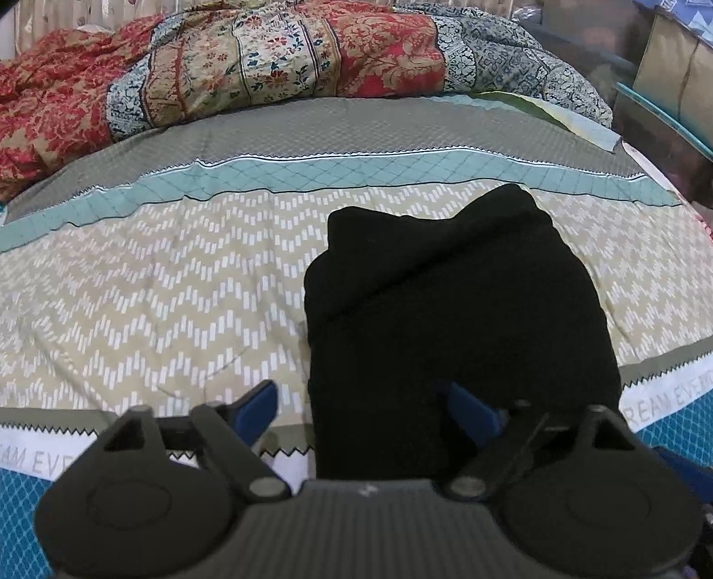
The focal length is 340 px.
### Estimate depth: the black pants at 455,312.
6.6 inches

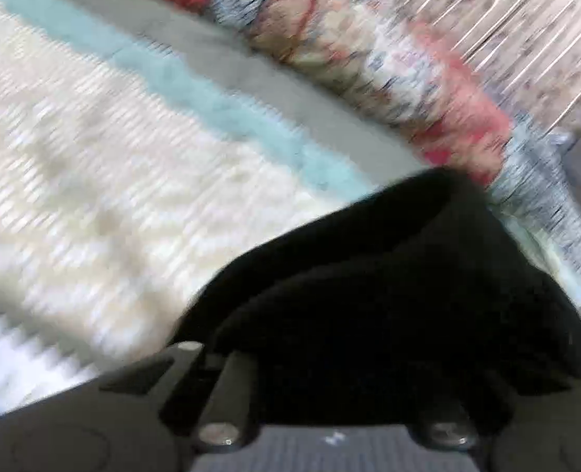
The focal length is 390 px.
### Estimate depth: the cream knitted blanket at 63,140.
9.1 inches

